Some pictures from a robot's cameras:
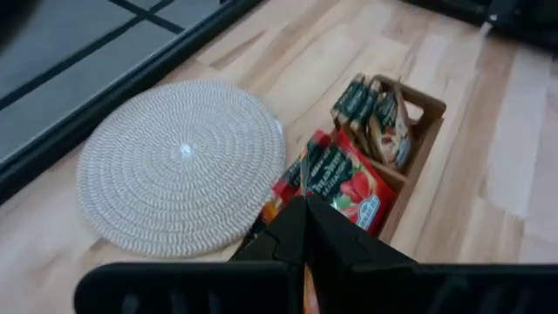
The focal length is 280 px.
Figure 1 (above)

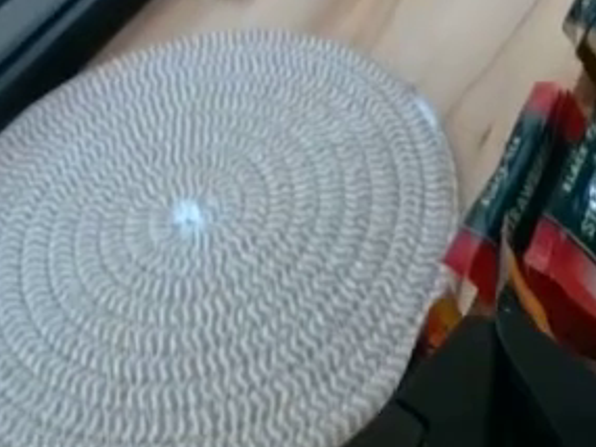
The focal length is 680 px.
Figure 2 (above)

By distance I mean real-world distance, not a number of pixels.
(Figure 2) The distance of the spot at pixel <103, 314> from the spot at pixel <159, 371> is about 3.1 centimeters.
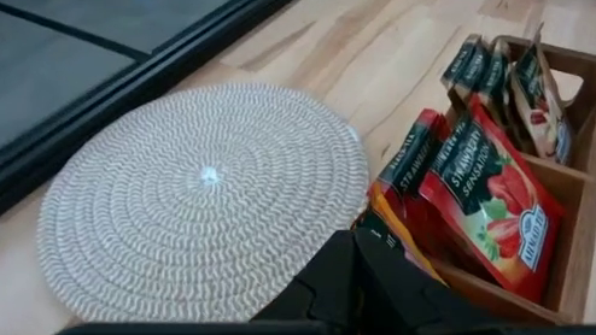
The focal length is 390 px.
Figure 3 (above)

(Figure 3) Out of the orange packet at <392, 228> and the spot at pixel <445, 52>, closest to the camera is the orange packet at <392, 228>.
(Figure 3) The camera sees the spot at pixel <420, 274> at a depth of 7.5 centimeters.
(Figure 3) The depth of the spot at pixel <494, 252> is 14.6 centimeters.
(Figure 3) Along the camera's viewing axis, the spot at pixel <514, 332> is 3.4 centimeters out.
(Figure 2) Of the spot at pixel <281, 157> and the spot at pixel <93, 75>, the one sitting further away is the spot at pixel <93, 75>.
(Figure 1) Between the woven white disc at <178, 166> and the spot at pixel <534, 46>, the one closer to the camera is the woven white disc at <178, 166>.
